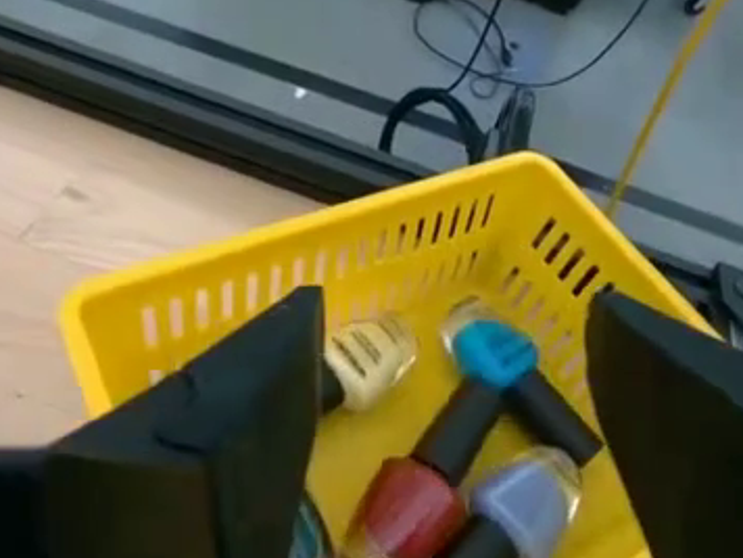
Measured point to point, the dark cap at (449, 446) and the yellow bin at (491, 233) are 73 millimetres apart.
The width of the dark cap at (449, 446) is 15 millimetres.
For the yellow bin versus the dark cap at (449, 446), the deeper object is the yellow bin.
